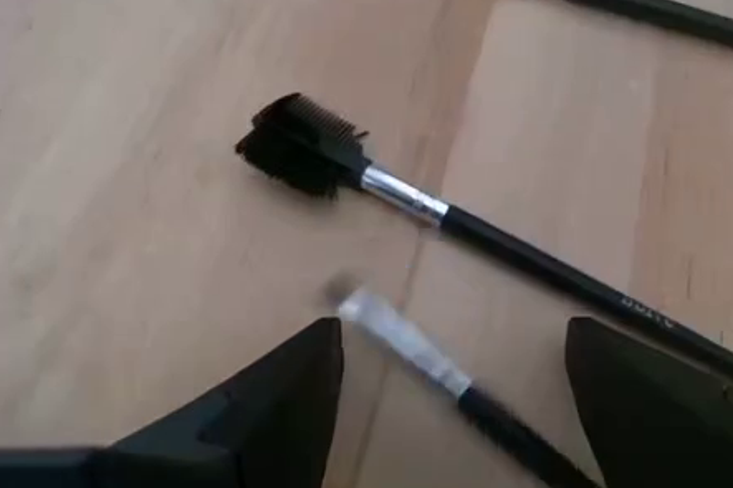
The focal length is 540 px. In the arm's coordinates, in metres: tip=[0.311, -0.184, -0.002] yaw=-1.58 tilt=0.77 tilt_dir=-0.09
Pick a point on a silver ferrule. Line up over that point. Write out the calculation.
Silver ferrule: at (404, 344)
Spot straight below the gripper: (452, 357)
Gap right in the image ≈ -0.011 m
Gap up in the image ≈ 0.003 m
Image right, in the arm's axes = (cos(yaw), sin(yaw)) = (cos(-1.58), sin(-1.58)) = (-0.009, -1.000)
Image up, in the arm's axes = (-sin(yaw), cos(yaw)) = (1.000, -0.009)
Move = gap right × image right + gap up × image up = -0.011 × (-0.009, -1.000) + 0.003 × (1.000, -0.009) = (0.003, 0.011) m
New position = tip + move = (0.311, -0.184) + (0.003, 0.011) = (0.314, -0.173) m
Length of the move = √(0.003² + 0.011²) = 0.011 m
Lined up before the move (within 0.02 m)? 0.011 < 0.02, so yes
